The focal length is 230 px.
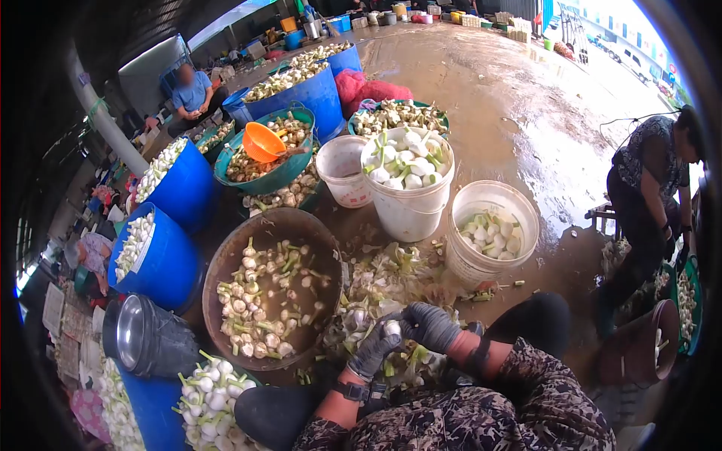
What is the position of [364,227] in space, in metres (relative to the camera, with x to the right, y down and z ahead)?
(0.007, -0.012, 1.005)

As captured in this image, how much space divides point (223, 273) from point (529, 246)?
46.95 inches

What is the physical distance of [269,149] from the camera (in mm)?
880

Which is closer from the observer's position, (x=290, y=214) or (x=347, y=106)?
(x=290, y=214)

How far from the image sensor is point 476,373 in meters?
0.320

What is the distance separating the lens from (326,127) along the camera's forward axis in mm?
1261

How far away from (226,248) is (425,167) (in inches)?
34.54

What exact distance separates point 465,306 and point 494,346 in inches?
18.03

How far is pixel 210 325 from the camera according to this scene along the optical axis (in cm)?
72.3

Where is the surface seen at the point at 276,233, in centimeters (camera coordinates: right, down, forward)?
(-38.1, 1.6, 98.3)

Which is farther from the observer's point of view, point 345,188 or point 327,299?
point 345,188

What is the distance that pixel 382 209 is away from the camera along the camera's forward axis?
2.582 feet

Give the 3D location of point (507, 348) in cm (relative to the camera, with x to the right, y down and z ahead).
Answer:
(25.9, 21.3, 31.4)

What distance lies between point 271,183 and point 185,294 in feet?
2.845

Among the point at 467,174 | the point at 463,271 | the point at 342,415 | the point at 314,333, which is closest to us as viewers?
the point at 342,415

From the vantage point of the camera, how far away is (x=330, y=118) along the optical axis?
1268 millimetres

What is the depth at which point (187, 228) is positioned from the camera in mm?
1062

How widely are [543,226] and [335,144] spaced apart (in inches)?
40.17

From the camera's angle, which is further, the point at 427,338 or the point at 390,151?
the point at 390,151

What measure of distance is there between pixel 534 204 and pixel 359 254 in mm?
859

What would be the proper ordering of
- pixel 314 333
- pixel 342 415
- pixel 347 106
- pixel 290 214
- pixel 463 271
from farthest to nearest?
pixel 347 106
pixel 290 214
pixel 314 333
pixel 463 271
pixel 342 415

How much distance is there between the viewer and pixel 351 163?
1.105 metres

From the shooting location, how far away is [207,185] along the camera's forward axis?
112.8 cm
